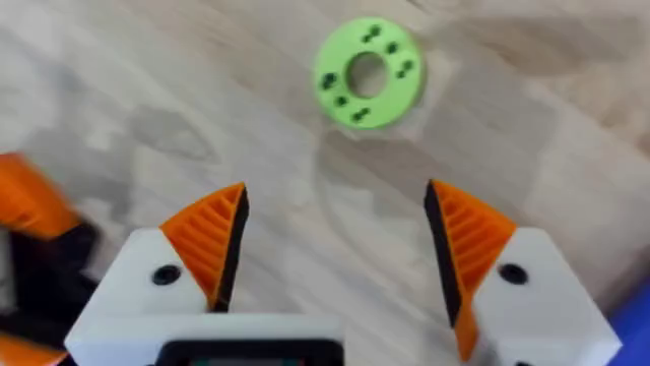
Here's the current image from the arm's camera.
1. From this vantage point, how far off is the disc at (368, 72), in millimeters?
From where the picture was taken, the disc at (368, 72) is about 320 mm away.
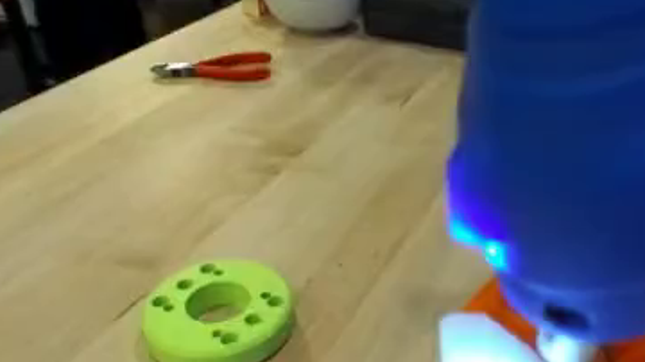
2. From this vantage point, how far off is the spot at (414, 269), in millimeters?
From where the picture was taken, the spot at (414, 269) is about 448 mm away.
